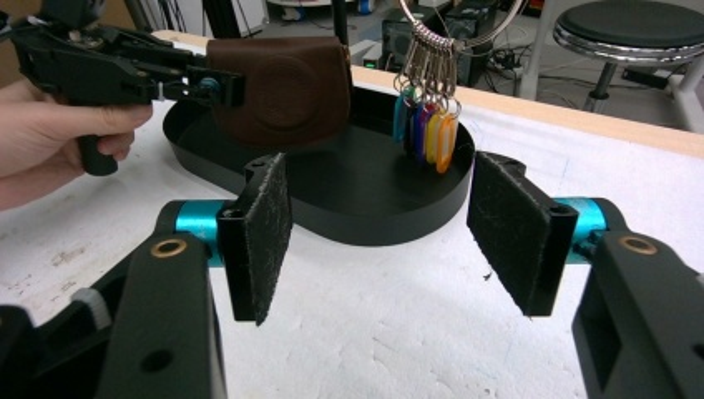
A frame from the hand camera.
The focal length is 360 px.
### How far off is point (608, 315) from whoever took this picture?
The depth is 0.069 m.

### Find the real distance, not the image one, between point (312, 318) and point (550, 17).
About 1.679 m, straight-line.

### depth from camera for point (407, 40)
Maybe 1.468 m.

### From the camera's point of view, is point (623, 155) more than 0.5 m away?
no

